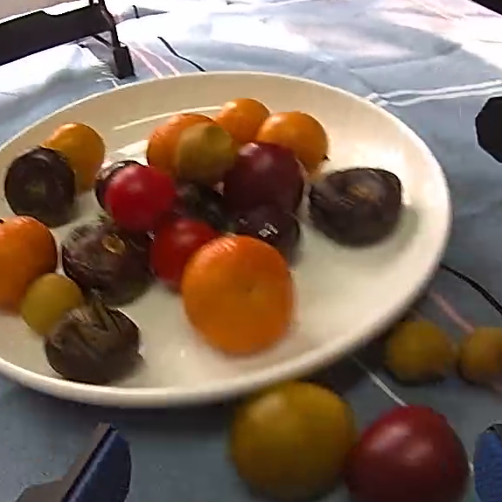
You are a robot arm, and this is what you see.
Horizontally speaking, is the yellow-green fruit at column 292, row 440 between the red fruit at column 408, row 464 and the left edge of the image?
yes

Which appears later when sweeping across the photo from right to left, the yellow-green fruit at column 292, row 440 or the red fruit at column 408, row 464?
the yellow-green fruit

